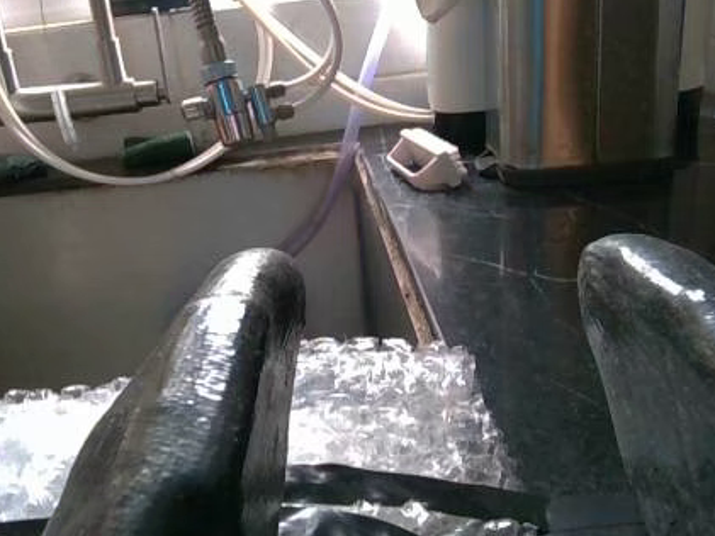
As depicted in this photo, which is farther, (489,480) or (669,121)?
(669,121)

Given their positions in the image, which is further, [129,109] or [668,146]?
[129,109]

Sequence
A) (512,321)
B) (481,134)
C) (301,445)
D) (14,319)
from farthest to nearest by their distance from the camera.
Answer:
(14,319) > (481,134) > (512,321) > (301,445)

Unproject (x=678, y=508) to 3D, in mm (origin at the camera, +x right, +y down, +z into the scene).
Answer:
(36, 27, 76)

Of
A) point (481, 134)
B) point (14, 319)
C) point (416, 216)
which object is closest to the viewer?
point (416, 216)

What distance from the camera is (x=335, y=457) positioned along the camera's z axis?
0.159 metres

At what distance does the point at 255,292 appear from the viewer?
0.256 ft

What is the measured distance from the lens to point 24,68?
59.2 cm

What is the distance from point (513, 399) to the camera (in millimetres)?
205

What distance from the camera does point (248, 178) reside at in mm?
580

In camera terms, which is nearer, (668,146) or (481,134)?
(668,146)

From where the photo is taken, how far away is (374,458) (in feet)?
0.526

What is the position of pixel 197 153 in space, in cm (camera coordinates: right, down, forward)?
(-14.2, -10.1, 58.3)

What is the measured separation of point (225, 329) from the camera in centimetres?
7.0

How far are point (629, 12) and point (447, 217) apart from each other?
6.08 inches

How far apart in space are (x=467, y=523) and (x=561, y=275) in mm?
164

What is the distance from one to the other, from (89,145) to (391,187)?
30.7cm

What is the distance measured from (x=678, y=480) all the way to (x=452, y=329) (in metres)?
0.179

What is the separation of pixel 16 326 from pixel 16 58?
245 millimetres

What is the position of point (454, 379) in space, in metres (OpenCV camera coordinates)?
(0.026, 0.030, 0.184)

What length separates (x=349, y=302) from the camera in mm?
616

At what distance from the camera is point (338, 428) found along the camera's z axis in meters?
0.168

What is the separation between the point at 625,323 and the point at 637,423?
13mm
